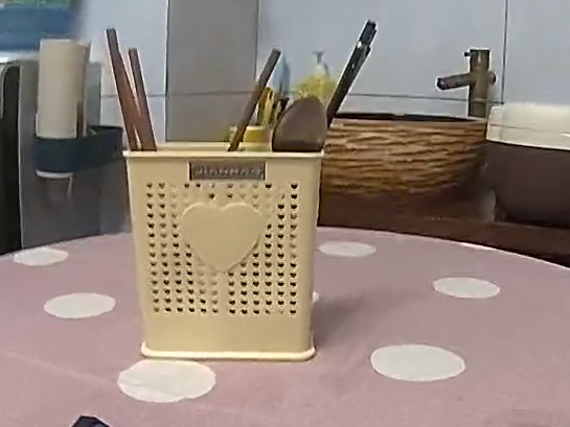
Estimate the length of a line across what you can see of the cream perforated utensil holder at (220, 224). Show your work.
Real size ≈ 12.9 cm
Edge pixels: (135, 250), (314, 253)
Size in pixels = √((314 − 135)² + (253 − 250)²) = 179 px
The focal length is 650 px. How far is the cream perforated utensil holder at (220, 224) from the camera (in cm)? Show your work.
Depth = focal length × real size / size in pixels = 650 × 12.9 / 179 = 46.8 cm
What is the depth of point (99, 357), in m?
0.449
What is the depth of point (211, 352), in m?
0.465
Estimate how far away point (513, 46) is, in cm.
135.9
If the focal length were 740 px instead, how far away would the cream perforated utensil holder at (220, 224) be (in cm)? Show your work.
Depth = focal length × real size / size in pixels = 740 × 12.9 / 179 = 53.3 cm
